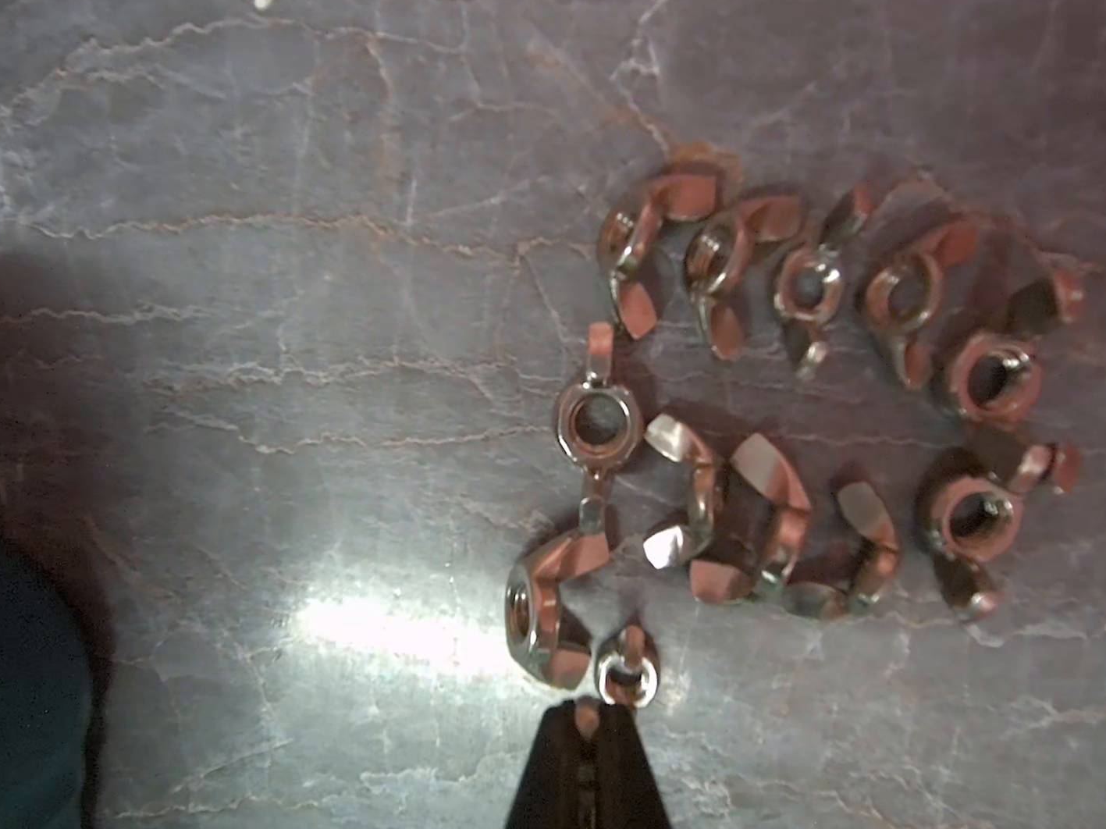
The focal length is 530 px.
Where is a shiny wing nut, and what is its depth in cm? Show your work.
Pixel: (626, 654)
Edge pixels: (596, 666), (659, 666)
Size in the image = 659 - 596 = 63 px
Real size ≈ 1.5 cm
Depth = focal length × real size / size in the image = 530 × 1.5 / 63 = 12.6 cm
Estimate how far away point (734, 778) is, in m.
0.136
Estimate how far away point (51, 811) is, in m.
0.120
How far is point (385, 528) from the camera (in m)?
0.128
